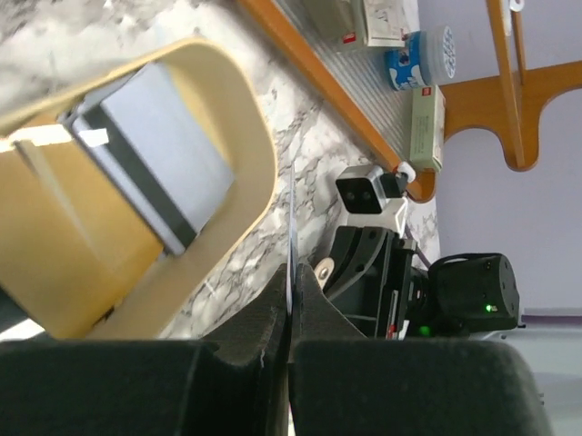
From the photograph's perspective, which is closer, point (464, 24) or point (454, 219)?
point (464, 24)

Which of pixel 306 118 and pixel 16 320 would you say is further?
pixel 306 118

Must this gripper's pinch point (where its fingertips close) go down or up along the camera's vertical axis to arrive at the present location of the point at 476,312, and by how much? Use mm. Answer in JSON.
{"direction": "down", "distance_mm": 66}

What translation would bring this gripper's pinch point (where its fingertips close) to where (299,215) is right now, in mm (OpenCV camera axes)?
(6, -23, 197)

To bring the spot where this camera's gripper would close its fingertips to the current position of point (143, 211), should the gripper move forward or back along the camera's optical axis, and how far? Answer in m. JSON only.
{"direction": "forward", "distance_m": 0.056}

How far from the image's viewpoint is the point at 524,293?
71.2cm

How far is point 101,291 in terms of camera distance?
0.620ft

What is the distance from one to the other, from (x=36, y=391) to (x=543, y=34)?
760mm

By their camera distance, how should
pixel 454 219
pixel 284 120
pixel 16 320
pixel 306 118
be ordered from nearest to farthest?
pixel 16 320
pixel 284 120
pixel 306 118
pixel 454 219

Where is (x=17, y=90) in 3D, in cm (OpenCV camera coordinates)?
(-11.5, -5.4, 17.2)

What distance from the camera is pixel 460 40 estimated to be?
2.074 feet

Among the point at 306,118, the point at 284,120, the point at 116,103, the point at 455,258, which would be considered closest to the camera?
the point at 116,103

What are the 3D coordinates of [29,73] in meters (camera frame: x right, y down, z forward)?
(-0.112, -0.062, 0.175)

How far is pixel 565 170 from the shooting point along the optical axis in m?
0.624

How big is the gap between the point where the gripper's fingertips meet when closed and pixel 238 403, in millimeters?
100

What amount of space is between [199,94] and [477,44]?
566 millimetres

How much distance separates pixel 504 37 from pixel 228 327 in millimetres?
328

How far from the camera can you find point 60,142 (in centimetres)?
17.4

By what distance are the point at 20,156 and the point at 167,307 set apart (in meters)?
0.086

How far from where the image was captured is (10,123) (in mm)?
134

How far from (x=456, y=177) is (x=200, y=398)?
29.87 inches

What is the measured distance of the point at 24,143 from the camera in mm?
163

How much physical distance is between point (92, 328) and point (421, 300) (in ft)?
0.958

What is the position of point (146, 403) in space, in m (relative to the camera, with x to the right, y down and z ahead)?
(-0.011, 0.015, 0.031)

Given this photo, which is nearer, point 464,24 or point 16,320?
point 16,320

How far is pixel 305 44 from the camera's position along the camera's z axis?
0.310m

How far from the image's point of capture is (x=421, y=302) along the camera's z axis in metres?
0.378
